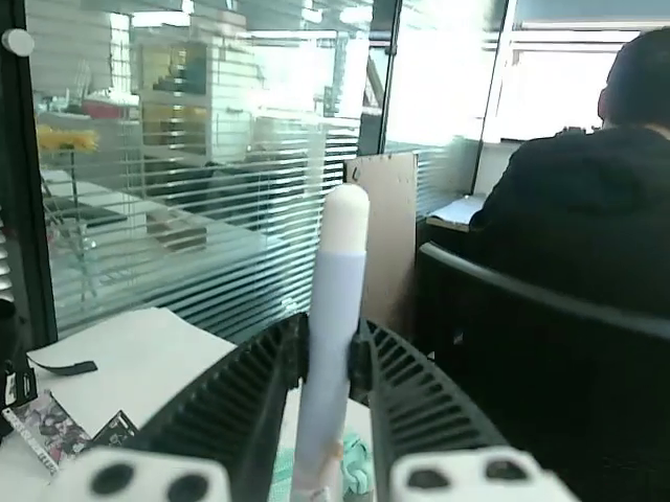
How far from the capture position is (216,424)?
0.086 meters

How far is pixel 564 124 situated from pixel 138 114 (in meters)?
1.534

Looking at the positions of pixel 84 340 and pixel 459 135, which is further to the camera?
pixel 459 135

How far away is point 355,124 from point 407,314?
606mm

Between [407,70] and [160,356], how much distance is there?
38.92 inches

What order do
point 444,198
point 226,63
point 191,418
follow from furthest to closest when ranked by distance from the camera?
point 444,198
point 226,63
point 191,418

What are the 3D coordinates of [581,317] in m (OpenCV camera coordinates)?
(0.301, 0.084, 0.602)

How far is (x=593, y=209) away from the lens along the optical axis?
0.720 meters

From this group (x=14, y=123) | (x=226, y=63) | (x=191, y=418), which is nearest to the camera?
(x=191, y=418)

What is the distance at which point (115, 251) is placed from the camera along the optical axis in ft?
2.595

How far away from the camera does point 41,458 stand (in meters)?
0.477

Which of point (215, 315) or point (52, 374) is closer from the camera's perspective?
point (52, 374)

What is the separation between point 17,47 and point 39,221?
0.730 feet

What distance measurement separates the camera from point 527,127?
1.818 m

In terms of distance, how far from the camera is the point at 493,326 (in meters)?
0.688

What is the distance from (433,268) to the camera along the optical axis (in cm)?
71.7

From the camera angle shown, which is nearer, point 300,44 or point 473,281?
point 473,281

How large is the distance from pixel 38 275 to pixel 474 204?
4.866ft

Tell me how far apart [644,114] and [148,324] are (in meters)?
0.876

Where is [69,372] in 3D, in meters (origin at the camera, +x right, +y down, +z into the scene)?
(-0.367, 0.162, 0.631)

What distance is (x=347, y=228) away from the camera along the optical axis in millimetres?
118

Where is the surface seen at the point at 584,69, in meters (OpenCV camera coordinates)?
(0.846, -0.643, 1.670)

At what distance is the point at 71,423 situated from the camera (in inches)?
20.51
